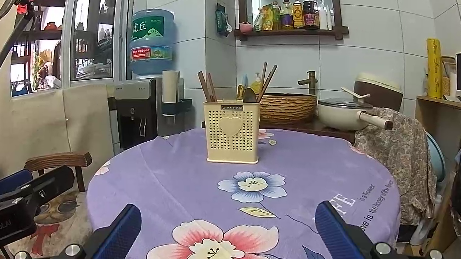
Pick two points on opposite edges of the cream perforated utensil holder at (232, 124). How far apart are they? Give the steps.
True size ≈ 13.0 cm
Opposite edges: (206, 131), (258, 133)
Apparent size = √((258 − 206)² + (133 − 131)²) = 52 px
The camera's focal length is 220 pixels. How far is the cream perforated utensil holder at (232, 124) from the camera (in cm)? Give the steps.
Depth = focal length × true size / apparent size = 220 × 13.0 / 52 = 55.0 cm
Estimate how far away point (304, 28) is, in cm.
114.8
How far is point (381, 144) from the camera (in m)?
0.767
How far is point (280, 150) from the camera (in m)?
0.644
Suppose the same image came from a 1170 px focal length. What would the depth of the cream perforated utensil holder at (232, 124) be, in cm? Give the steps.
Depth = focal length × true size / apparent size = 1170 × 13.0 / 52 = 292.5 cm
